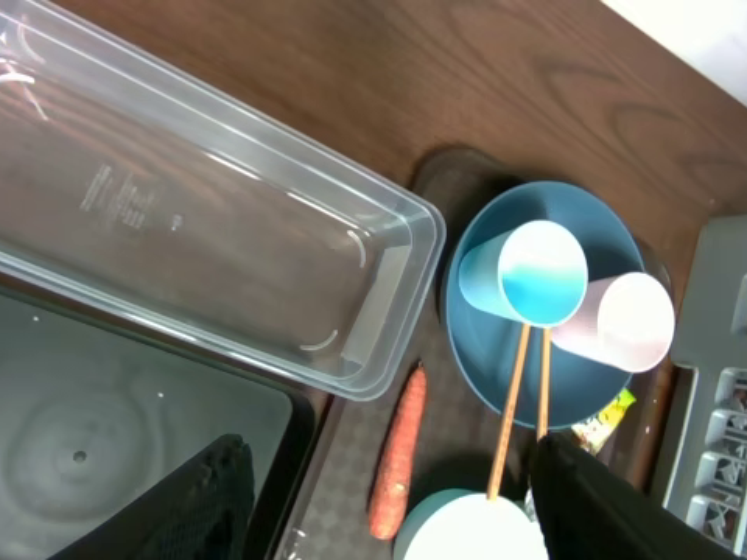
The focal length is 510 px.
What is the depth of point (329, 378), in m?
0.306
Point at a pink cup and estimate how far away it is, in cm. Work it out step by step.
Location: (618, 333)
Endpoints: (603, 361), (633, 273)
Apparent span = sqrt((633 - 603)^2 + (361 - 273)^2) = 93 px
Actual span: about 7.4 cm
Depth = focal length * actual span / apparent span = 510 * 7.4 / 93 = 40.6 cm
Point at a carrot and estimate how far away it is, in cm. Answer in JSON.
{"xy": [389, 498], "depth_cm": 38.3}
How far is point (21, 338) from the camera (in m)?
0.326
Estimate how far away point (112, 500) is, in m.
0.340
